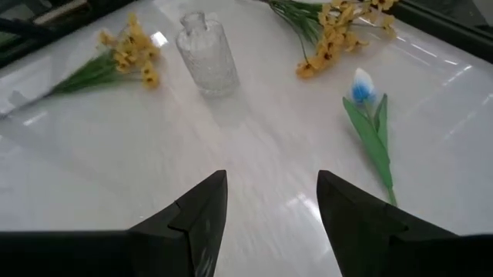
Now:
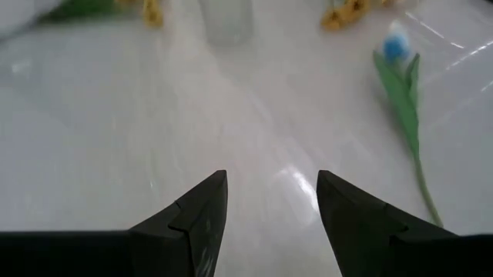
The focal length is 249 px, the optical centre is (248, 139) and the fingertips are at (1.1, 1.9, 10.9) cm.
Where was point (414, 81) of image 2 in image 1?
[383, 121]
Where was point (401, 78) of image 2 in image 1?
[370, 119]
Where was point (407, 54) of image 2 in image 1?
[374, 97]
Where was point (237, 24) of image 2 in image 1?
[223, 78]
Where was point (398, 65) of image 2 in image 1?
[366, 107]
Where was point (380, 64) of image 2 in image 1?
[350, 108]
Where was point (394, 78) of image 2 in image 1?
[364, 120]
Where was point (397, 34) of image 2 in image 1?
[362, 80]
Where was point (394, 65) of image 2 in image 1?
[362, 108]
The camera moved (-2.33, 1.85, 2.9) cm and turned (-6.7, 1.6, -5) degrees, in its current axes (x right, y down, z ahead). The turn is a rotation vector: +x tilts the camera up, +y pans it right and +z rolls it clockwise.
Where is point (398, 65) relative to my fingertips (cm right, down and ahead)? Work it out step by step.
In image 1: (366, 107)
Lens distortion: small
Corrected for the turn = (366, 107) rotated by (6.7, -1.6, 5) degrees = (363, 88)
Disparity in x = 363 - 398 = -35 px
Pixels from centre = 363 - 248 = 115 px
Depth = (focal length * move right - pixels from centre * move ahead) / disparity = (249 * (-2.33) - 115 * 2.9) / (-35) = (-580.17 - 333.5) / (-35) = -913.67 / (-35) = 26.1 cm
Right of the camera: about 15.9 cm
Down from the camera: about -7.9 cm
Offset = (right, down, depth) - fingertips = (15.9, -7.9, 26.1) - (1.1, 1.9, 10.9) = (14.8, -9.8, 15.2) cm
Between the fingers? no
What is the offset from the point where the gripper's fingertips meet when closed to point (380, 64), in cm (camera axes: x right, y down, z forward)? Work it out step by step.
In image 1: (350, 108)
Lens distortion: small
Corrected for the turn = (350, 108) rotated by (6.7, -1.6, 5) degrees = (347, 87)
Disparity in x = 347 - 380 = -33 px
Pixels from centre = 347 - 248 = 99 px
Depth = (focal length * move right - pixels from centre * move ahead) / disparity = (249 * (-2.33) - 99 * 2.9) / (-33) = (-580.17 - 287.1) / (-33) = -867.27 / (-33) = 26.3 cm
Right of the camera: about 14.1 cm
Down from the camera: about -8.0 cm
Offset = (right, down, depth) - fingertips = (14.1, -8.0, 26.3) - (1.1, 1.9, 10.9) = (13.0, -9.9, 15.4) cm
Between the fingers? no
